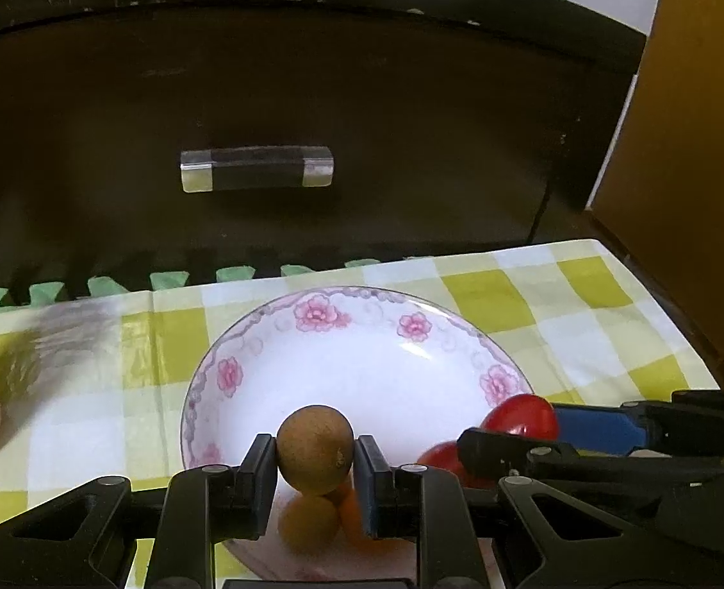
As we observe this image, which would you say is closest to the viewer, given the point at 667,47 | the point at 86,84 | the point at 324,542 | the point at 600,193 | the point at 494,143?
the point at 324,542

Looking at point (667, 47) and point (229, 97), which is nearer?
point (229, 97)

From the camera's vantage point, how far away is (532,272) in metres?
0.367

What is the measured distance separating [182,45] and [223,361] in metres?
0.172

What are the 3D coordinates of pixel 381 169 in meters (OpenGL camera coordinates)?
(0.014, 0.082, -0.309)

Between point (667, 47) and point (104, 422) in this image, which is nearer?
point (104, 422)

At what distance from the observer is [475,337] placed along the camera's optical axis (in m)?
0.271

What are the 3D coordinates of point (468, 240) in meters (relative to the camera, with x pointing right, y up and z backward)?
(0.084, 0.043, -0.371)

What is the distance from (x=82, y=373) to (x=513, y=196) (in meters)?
0.323

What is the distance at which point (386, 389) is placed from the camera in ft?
0.872

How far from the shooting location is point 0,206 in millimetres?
238

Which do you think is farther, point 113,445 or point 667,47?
point 667,47

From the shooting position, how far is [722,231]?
0.617m

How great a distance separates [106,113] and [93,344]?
0.454 ft

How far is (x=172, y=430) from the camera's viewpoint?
0.230 meters

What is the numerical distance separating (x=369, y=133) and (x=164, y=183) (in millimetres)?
129

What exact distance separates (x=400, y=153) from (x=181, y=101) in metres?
0.140

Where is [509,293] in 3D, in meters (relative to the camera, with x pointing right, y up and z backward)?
(0.110, 0.002, -0.346)

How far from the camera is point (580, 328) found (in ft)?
1.092

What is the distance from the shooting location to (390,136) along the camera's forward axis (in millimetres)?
294

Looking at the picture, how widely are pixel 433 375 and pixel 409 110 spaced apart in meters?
0.162

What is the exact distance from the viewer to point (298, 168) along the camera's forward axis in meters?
0.274

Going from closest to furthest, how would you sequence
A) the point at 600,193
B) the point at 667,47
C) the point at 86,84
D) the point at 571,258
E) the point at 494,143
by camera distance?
the point at 86,84, the point at 494,143, the point at 571,258, the point at 667,47, the point at 600,193
